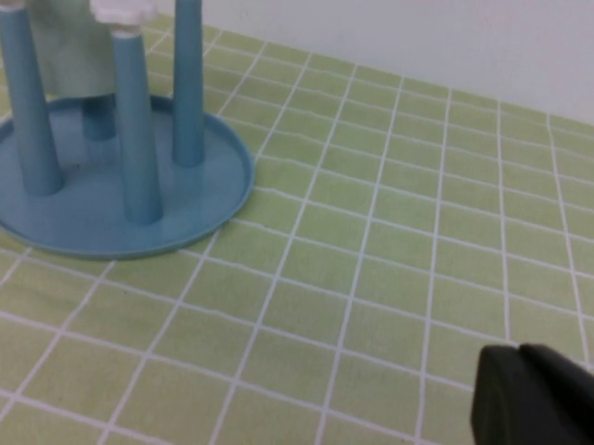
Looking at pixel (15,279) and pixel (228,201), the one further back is pixel (228,201).
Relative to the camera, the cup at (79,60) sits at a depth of 35 centimetres.
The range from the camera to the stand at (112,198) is 38 centimetres.
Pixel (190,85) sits 37 centimetres from the camera.
